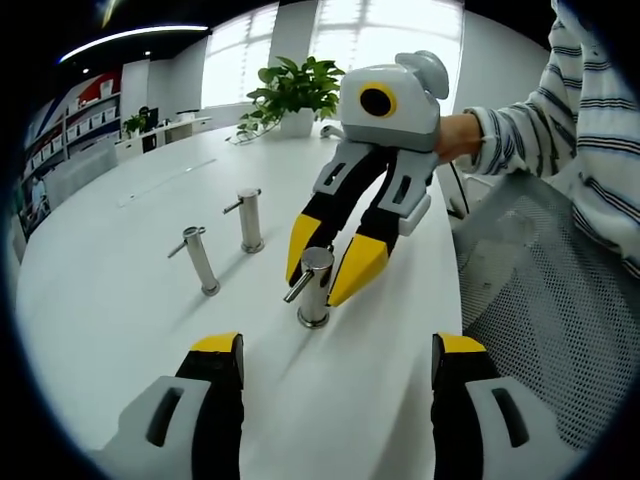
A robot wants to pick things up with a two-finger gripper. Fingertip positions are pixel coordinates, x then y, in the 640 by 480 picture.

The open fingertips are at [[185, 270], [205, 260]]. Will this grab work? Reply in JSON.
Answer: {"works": false, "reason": "too_narrow"}

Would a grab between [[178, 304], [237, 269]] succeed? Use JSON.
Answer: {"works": false, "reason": "misses"}

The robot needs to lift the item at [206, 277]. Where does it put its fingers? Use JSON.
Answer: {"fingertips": [[160, 272], [234, 256]]}

